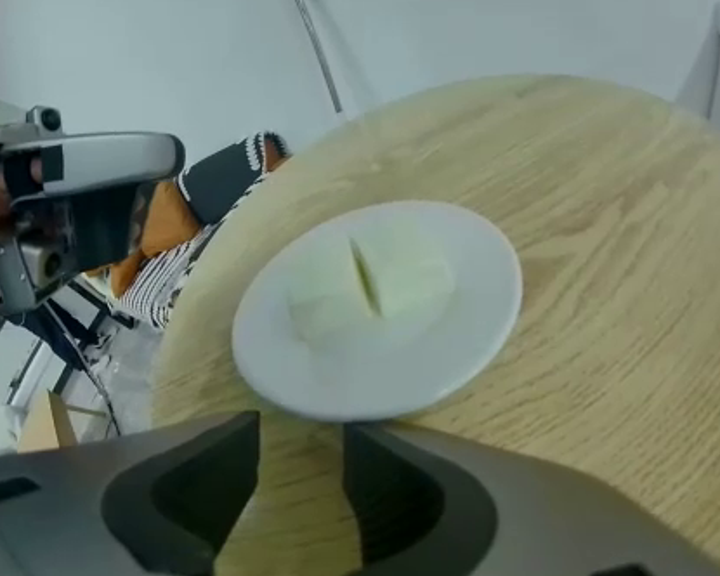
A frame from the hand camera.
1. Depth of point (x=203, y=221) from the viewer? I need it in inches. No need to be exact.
37
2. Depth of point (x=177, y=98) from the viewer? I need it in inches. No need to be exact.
28
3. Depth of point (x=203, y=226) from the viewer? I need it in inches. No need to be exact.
37
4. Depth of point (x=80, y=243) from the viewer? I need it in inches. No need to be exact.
4
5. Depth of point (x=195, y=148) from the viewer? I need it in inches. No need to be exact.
36
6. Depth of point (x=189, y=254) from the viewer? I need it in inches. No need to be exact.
32
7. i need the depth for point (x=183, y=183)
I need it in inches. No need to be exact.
34
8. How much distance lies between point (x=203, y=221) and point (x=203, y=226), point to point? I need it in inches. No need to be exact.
1
